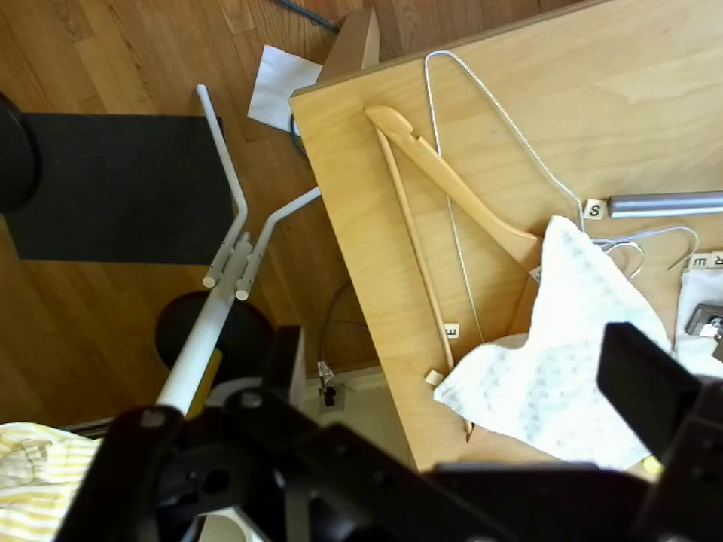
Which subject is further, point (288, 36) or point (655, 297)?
point (288, 36)

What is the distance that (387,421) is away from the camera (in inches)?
57.55

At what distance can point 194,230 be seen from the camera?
1415 mm

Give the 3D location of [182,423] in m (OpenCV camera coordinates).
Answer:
(-0.035, 0.030, 0.107)

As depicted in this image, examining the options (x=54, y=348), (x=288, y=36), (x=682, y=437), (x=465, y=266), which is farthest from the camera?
(x=54, y=348)

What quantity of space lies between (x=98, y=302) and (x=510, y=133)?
1389 millimetres

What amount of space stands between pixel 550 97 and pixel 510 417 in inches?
15.04

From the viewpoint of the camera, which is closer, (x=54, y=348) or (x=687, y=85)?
(x=687, y=85)

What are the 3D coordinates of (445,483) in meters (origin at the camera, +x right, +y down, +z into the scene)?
(0.014, 0.035, 0.091)

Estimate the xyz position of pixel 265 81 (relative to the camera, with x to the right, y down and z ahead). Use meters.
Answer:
(-0.210, -0.414, 1.206)

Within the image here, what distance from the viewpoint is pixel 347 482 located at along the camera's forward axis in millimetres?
84

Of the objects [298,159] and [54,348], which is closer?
[298,159]

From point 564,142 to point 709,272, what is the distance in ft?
0.683

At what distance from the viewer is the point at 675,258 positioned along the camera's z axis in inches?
21.42

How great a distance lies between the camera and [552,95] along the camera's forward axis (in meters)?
0.467

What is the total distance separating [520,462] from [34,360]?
1530 millimetres

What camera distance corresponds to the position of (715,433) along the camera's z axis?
9.6 cm

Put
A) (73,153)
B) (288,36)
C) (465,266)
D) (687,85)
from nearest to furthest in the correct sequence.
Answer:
1. (687,85)
2. (465,266)
3. (288,36)
4. (73,153)

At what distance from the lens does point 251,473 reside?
11.4 centimetres

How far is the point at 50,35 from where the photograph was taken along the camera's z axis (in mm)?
1181

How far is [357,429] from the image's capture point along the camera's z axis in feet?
4.819

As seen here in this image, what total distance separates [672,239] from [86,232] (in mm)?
1362

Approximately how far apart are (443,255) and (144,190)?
3.373 feet
